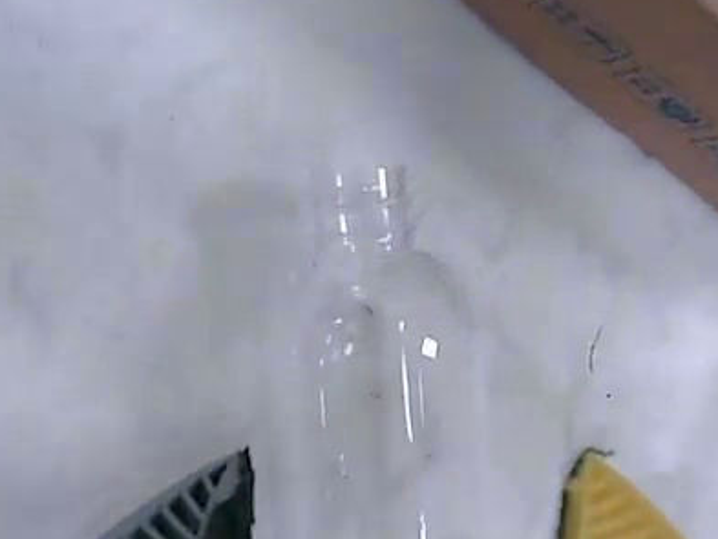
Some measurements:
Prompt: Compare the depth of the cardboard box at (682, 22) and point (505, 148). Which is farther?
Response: point (505, 148)

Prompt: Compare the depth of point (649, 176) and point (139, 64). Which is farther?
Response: point (649, 176)

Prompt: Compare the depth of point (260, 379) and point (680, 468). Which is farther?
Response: point (680, 468)

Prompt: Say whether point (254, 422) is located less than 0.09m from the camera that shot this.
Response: no

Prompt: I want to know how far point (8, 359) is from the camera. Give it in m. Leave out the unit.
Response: 0.153

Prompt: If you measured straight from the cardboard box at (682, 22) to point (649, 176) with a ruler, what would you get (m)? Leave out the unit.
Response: 0.064

